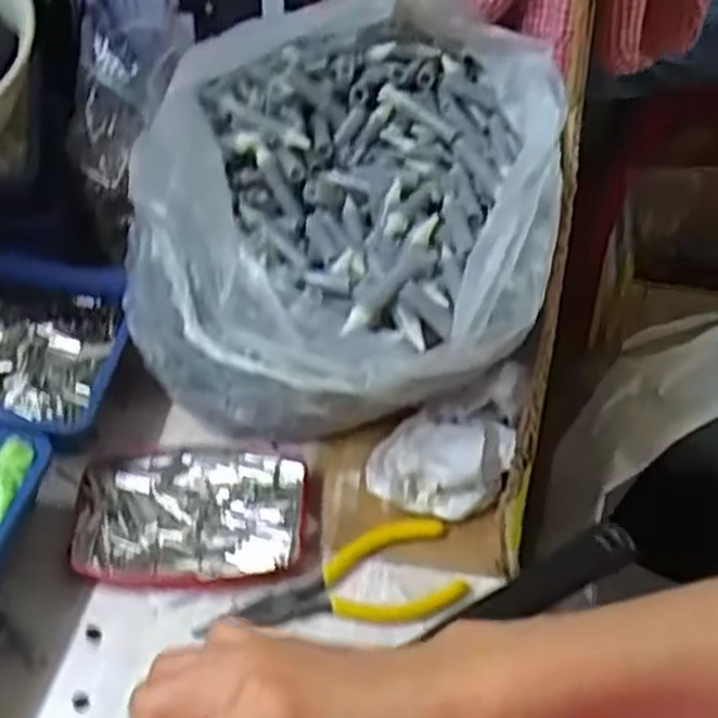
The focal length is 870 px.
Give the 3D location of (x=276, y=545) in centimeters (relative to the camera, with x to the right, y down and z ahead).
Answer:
(-4.2, 9.4, 43.4)

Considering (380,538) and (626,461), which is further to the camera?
(626,461)

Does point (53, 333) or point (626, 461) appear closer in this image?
point (53, 333)

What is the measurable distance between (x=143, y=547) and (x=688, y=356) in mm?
387

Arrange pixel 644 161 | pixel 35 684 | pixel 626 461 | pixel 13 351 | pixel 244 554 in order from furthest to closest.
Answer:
pixel 644 161
pixel 626 461
pixel 13 351
pixel 244 554
pixel 35 684

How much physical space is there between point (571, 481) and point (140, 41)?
0.417m

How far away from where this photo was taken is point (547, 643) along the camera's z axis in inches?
12.10

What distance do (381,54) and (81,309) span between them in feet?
0.740

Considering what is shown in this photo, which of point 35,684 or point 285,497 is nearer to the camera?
point 35,684

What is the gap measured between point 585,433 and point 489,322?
0.259 m

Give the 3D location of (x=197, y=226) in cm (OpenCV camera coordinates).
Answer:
(-7.4, -6.0, 39.8)

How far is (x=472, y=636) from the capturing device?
30.6 centimetres

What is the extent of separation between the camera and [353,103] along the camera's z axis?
48.8 cm

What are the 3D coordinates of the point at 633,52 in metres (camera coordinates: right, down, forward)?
(0.142, -0.158, 0.471)

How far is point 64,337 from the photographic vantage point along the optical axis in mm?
503

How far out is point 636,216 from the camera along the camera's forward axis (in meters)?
1.124

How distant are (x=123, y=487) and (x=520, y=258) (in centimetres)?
23.6

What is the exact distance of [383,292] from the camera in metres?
0.393

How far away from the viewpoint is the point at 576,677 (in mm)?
296

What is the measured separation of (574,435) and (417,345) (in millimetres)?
277

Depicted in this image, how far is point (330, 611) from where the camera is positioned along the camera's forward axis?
0.408 metres

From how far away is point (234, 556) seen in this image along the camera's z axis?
1.418 feet

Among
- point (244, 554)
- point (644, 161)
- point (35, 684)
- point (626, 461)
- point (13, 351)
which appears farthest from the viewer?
point (644, 161)
